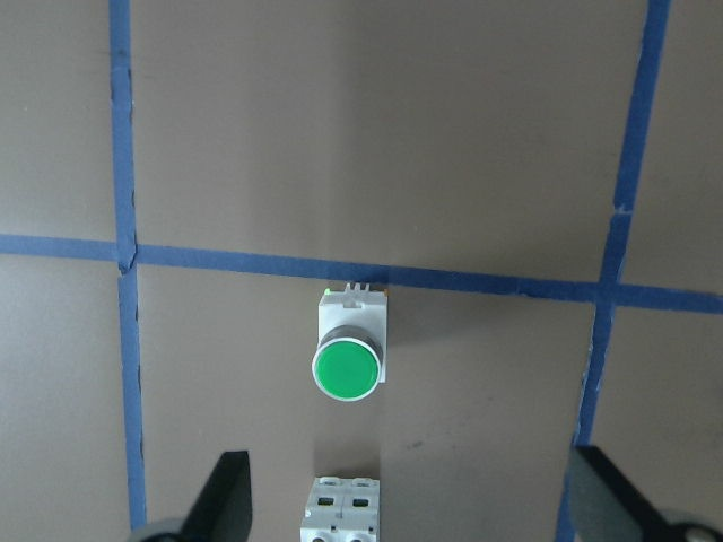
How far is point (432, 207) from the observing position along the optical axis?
0.246m

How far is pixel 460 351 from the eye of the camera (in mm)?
261

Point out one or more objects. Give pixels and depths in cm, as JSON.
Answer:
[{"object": "button", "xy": [345, 368], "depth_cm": 20.1}]

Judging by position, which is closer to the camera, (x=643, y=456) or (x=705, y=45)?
(x=705, y=45)

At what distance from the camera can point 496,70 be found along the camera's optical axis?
231 millimetres

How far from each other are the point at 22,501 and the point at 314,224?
235 mm

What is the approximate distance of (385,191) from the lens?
0.246 metres

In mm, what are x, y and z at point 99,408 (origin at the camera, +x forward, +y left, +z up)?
(279, 143, -75)

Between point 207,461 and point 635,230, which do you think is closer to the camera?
point 635,230

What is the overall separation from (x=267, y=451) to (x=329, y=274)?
0.339 ft

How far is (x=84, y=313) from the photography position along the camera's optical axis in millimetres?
268

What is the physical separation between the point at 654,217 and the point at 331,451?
0.197 meters

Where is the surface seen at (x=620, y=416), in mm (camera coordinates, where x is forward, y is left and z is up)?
(263, -128, -75)

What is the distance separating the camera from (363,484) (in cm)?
27.5

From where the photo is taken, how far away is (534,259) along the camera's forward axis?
24.8 cm

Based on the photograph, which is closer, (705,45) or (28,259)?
(705,45)

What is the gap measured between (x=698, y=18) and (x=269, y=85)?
0.189 meters

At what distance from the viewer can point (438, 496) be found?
0.916 feet
